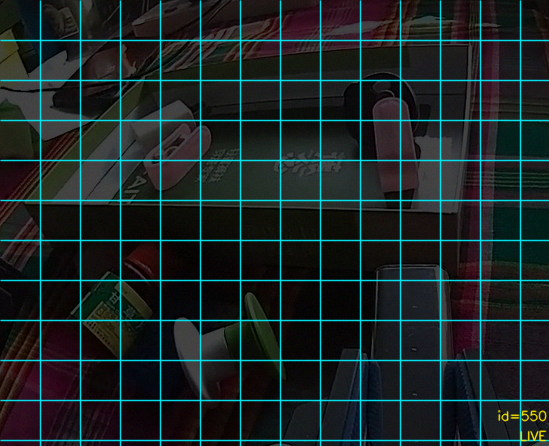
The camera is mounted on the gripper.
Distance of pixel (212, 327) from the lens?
18.2 centimeters
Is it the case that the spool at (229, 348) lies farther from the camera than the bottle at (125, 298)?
No
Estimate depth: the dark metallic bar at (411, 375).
10.5 centimeters
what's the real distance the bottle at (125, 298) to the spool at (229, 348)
5.6 centimeters
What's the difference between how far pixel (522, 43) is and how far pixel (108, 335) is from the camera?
13.2 centimeters
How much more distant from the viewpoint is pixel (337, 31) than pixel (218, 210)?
21.1 centimeters
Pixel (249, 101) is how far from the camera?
32.4 centimeters
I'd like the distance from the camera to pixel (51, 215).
24.8 centimeters
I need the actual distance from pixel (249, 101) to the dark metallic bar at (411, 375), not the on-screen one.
25.5 centimeters
